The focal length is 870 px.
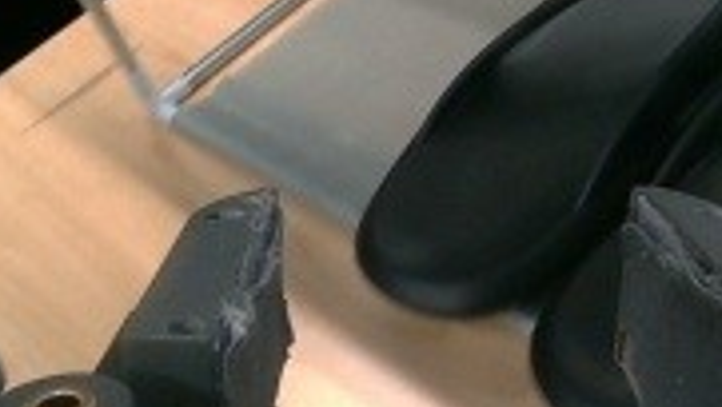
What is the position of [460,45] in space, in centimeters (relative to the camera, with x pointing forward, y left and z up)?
(45.5, -5.2, 8.3)

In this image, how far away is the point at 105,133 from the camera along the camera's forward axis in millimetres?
496

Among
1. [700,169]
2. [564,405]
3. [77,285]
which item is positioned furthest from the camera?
[77,285]

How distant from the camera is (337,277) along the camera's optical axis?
380mm

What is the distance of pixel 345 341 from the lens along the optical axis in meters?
0.357

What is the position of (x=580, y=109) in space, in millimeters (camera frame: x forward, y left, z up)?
(358, -91, 39)

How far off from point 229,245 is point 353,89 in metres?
0.370

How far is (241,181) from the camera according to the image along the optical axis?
1.438 ft

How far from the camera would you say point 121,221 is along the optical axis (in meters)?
0.443

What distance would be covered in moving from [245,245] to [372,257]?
0.249 m

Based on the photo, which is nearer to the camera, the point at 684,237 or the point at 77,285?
the point at 684,237

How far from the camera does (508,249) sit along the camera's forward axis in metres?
0.319

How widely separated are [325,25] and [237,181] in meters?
0.116

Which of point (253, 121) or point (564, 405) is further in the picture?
point (253, 121)

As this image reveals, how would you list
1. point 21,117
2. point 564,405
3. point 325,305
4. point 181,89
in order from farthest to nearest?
1. point 21,117
2. point 181,89
3. point 325,305
4. point 564,405

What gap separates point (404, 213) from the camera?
344 mm

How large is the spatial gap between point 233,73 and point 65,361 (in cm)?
18.4

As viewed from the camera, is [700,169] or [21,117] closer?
[700,169]

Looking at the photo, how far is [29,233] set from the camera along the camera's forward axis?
0.457m

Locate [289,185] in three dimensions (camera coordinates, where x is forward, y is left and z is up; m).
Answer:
(0.418, 0.034, 0.009)

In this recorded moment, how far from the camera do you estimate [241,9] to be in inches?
21.40

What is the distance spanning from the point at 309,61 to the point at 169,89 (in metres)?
0.081

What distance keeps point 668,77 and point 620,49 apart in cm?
5.8
